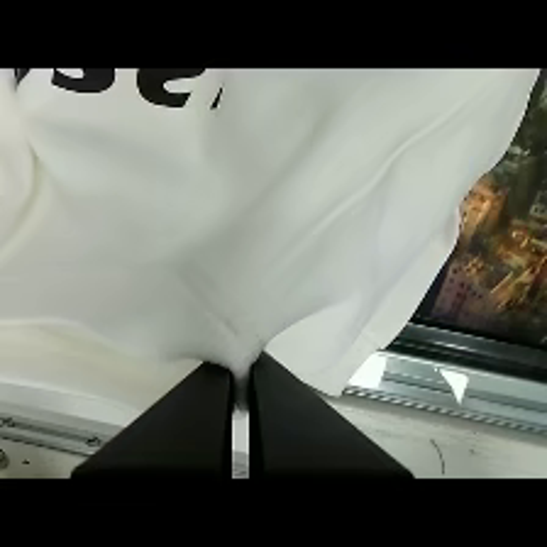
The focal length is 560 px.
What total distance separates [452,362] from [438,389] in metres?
0.023

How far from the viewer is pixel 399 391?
0.398 m

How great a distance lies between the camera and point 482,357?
0.379 meters

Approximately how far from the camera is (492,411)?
1.295 ft

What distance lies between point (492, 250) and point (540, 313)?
0.182 feet

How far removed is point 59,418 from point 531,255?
36.4 centimetres

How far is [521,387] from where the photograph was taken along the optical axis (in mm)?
383

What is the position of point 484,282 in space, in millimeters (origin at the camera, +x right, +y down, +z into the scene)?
(157, -14, 357)

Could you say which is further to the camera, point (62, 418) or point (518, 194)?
point (62, 418)

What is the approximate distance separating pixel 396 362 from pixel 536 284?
10.0 cm

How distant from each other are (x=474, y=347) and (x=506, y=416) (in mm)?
60

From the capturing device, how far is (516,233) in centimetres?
33.9

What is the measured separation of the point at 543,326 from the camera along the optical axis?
0.363 metres

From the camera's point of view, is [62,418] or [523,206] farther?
[62,418]

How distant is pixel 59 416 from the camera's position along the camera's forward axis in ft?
1.490

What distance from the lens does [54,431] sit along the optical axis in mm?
461

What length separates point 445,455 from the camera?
1.356 ft

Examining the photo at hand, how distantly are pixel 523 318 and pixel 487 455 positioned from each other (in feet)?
0.363

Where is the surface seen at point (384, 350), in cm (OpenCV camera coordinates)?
(10.2, 3.2, 38.7)

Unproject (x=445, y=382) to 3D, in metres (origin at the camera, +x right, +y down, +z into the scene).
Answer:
(0.145, 0.055, 0.390)
